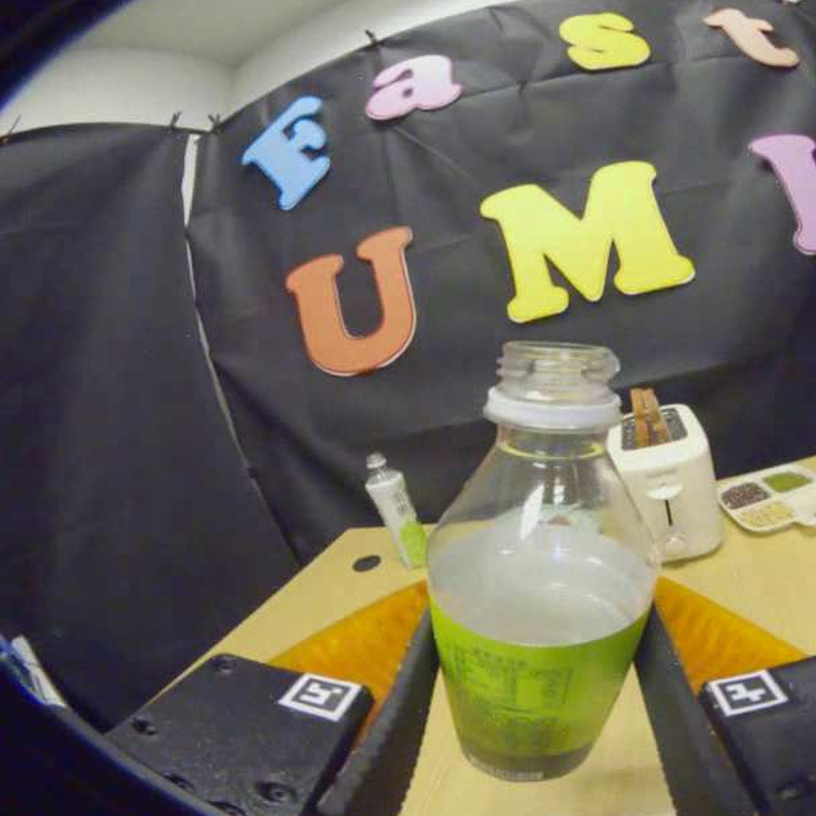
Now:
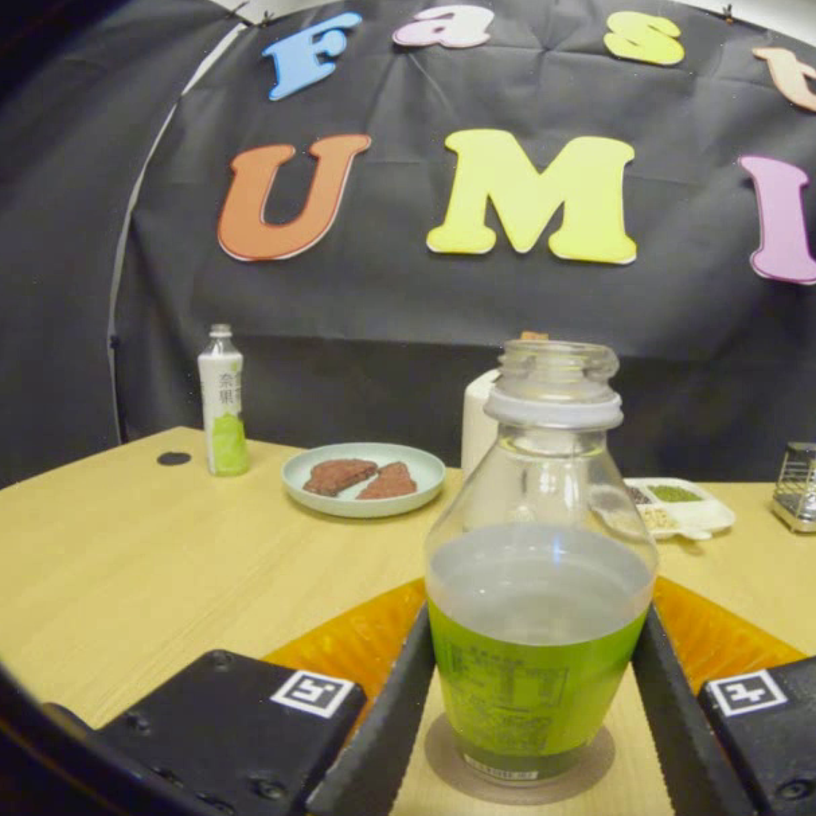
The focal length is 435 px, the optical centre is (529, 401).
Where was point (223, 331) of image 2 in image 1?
[378, 460]
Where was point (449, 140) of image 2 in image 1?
[483, 208]
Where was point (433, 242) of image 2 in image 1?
[515, 314]
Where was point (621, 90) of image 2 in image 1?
[614, 105]
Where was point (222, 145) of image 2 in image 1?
[264, 269]
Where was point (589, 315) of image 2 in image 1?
[672, 338]
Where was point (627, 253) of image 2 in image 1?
[686, 271]
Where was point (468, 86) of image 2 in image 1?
[471, 146]
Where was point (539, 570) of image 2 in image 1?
moved
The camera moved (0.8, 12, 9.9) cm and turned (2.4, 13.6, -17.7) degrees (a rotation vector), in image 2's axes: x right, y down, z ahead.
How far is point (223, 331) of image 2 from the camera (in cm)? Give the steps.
Match in image 1: (378, 460)
Lens distortion: too large to triangulate
Depth ~ 44.3 cm
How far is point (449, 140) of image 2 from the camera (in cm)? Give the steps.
Match in image 1: (483, 208)
Lens distortion: too large to triangulate
Depth ~ 64.0 cm
